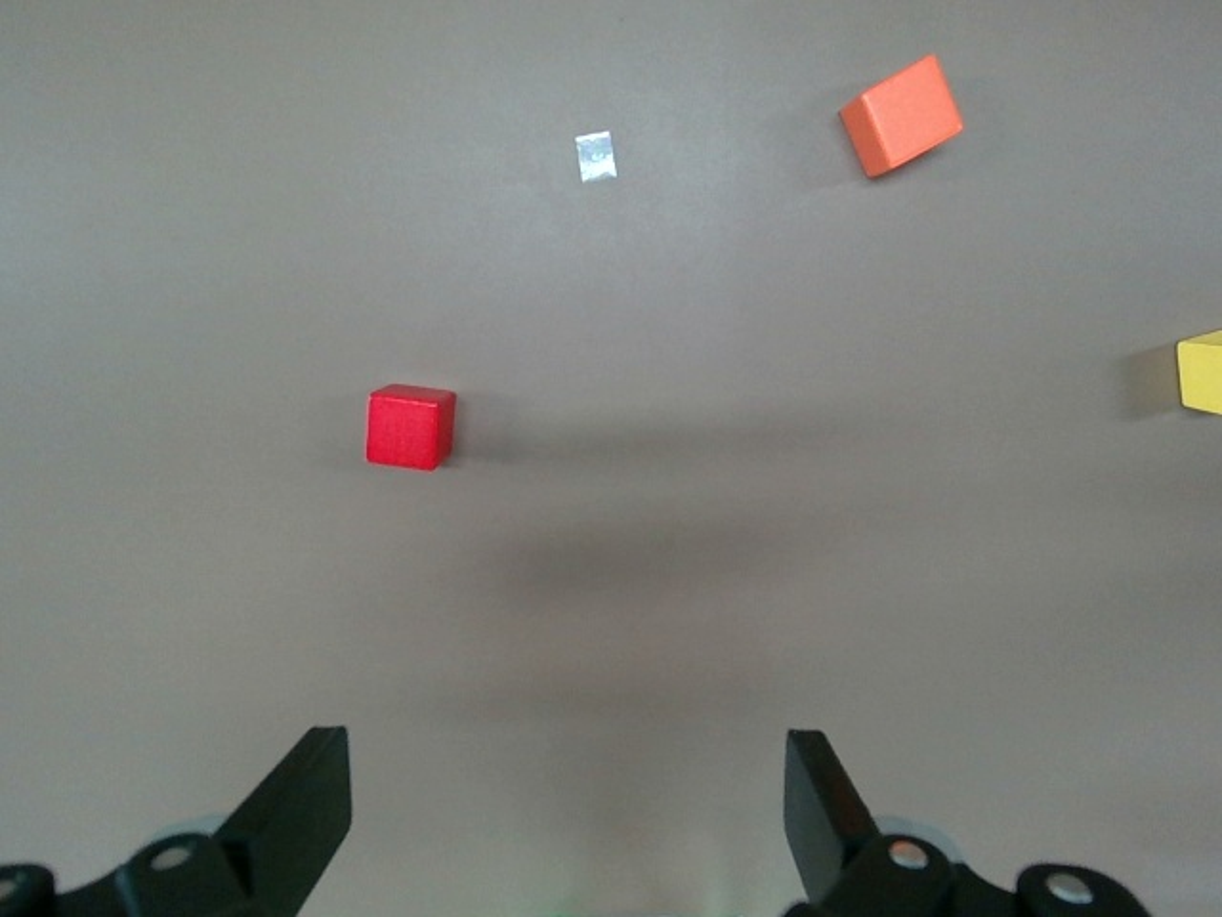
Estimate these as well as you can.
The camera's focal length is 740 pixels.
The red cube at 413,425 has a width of 6 cm.
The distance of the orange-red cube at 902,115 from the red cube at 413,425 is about 37 cm.
